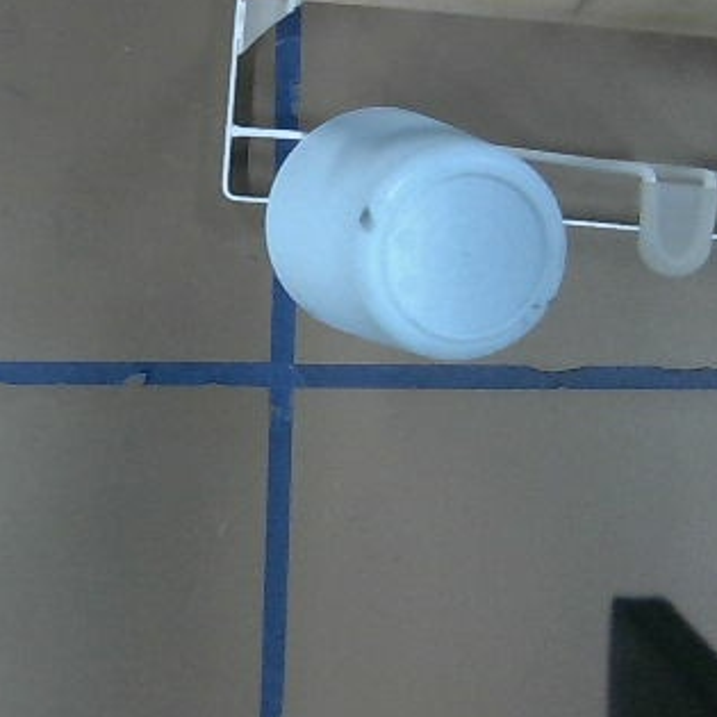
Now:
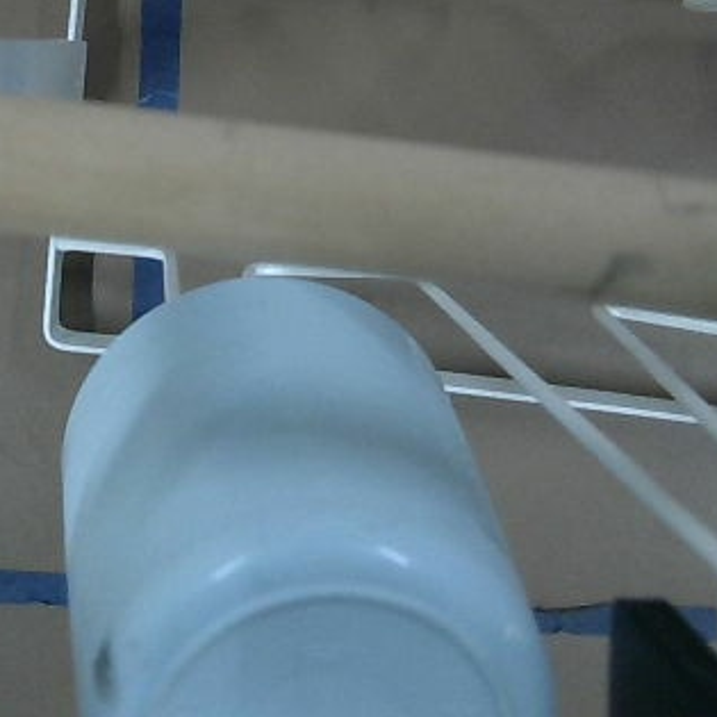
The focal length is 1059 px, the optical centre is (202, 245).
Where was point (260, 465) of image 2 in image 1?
[425, 138]
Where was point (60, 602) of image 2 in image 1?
[227, 381]
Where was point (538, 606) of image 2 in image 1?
[547, 370]
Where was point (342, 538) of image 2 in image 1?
[471, 152]
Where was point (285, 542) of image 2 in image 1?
[446, 154]
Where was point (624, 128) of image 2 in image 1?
[580, 49]
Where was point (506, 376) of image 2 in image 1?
hidden
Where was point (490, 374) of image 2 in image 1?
hidden
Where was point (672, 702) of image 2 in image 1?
on the gripper
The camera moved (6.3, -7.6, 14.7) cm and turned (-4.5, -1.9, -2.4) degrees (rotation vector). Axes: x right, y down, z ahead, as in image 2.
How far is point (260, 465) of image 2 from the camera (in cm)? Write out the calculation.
In image 1: (425, 138)
Lens distortion: small
With the camera's turn undone = (425, 138) rotated by (4.5, 1.9, 2.4) degrees = (471, 62)
Parallax in y = 62 - 465 = -403 px
Pixels from centre = 62 - 245 = -183 px
Depth = (focal length * move down - pixels from centre * move ahead) / parallax = (1059 * (-7.6) - (-183) * 14.7) / (-403) = (-8048.4 - (-2690.1)) / (-403) = -5358.3 / (-403) = 13.3 cm
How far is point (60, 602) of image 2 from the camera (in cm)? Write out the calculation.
In image 1: (227, 381)
Lens distortion: small
With the camera's turn undone = (227, 381) rotated by (4.5, 1.9, 2.4) degrees = (258, 299)
Parallax in y = 299 - 602 = -303 px
Pixels from centre = 299 - 245 = 54 px
Depth = (focal length * move down - pixels from centre * move ahead) / parallax = (1059 * (-7.6) - 54 * 14.7) / (-303) = (-8048.4 - 793.8) / (-303) = -8842.2 / (-303) = 29.2 cm
